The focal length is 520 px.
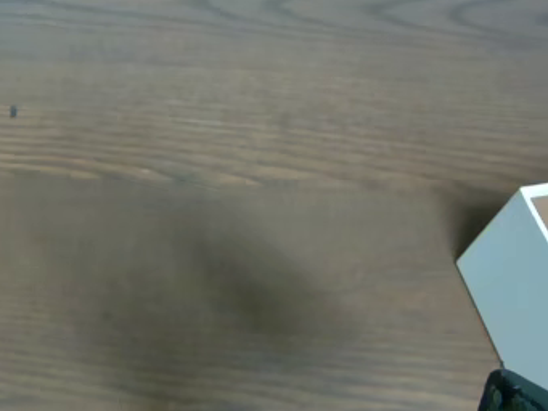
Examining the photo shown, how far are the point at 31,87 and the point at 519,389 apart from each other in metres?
0.494

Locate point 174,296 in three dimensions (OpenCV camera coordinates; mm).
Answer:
(-74, 67, 377)

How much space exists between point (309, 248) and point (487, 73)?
0.287 meters

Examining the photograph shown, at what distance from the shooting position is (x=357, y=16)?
1.905ft

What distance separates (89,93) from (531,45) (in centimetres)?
46.2

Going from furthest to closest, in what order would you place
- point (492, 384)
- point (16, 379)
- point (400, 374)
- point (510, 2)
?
point (510, 2) > point (400, 374) > point (16, 379) > point (492, 384)

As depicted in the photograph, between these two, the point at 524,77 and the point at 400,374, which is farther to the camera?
the point at 524,77

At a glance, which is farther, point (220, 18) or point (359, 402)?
point (220, 18)

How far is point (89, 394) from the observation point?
0.331 meters

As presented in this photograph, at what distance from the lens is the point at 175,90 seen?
19.37 inches

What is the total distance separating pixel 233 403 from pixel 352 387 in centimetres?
8.1

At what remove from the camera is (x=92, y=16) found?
0.539m

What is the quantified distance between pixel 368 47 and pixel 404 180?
17.0 cm

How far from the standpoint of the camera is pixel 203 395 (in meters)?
0.340

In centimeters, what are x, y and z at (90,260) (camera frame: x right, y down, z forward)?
(-13.9, 4.2, 38.4)

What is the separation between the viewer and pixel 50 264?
37.8 cm

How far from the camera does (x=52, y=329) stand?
1.150 ft

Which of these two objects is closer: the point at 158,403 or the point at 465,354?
the point at 158,403

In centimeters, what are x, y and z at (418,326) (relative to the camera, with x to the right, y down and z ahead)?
(10.3, 8.8, 38.7)

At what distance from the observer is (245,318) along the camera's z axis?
14.75 inches

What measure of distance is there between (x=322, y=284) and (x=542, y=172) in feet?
0.773

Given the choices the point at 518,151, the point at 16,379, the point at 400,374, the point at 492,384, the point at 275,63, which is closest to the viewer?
the point at 492,384

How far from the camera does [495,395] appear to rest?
3.62 inches
